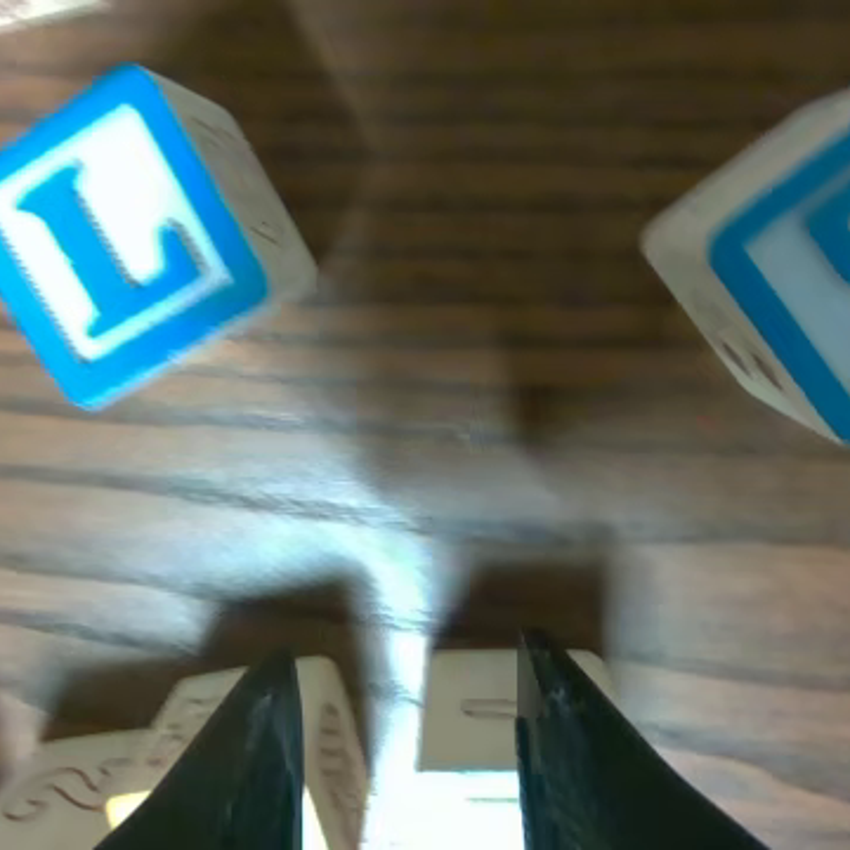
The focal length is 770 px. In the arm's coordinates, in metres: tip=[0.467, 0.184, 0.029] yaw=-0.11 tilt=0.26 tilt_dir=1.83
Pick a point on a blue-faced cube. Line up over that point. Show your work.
Blue-faced cube: pixel (123, 225)
Going straight down, the gripper lands at: (406, 593)
Gap right in the image ≈ -0.031 m
Gap up in the image ≈ 0.058 m
Image right, in the arm's axes = (cos(yaw), sin(yaw)) = (cos(-0.11), sin(-0.11)) = (0.994, -0.110)
Image up, in the arm's axes = (-sin(yaw), cos(yaw)) = (0.110, 0.994)
Move = gap right * image right + gap up * image up = -0.031 * (0.994, -0.110) + 0.058 * (0.110, 0.994) = (-0.024, 0.061) m
Goal = tip + move = (0.467, 0.184) + (-0.024, 0.061) = (0.443, 0.245) m
Distance to move = sqrt((-0.024)^2 + 0.061^2) = 0.066 m
Lined up before the move (within 0.02 m)? 0.066 >= 0.02, so no
